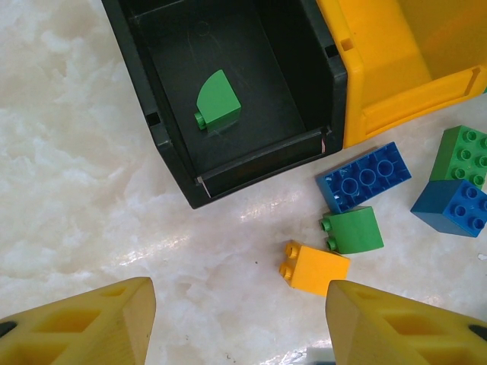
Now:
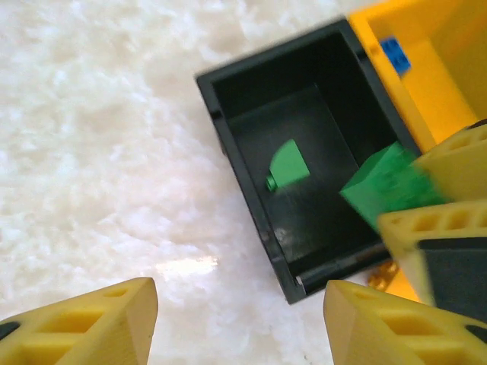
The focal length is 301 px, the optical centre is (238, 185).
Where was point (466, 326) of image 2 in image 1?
on the gripper
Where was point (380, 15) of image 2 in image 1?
out of view
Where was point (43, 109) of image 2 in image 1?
out of view
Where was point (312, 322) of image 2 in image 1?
[228, 322]
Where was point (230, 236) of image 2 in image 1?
[125, 252]
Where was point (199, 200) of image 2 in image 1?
[82, 220]
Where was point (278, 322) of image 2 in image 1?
[193, 330]
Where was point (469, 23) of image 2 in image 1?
out of view
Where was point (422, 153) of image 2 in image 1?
moved
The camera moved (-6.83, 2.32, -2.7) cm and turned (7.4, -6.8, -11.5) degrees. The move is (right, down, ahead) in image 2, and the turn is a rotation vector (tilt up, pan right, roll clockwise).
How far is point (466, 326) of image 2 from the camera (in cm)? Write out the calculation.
Same point in image 1: it moves with the camera, so can't triangulate
Depth by eye ~ 6.3 cm
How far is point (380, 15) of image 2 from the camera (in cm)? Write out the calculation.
Same point in image 1: out of view, so can't triangulate
Depth by eye ~ 22.7 cm
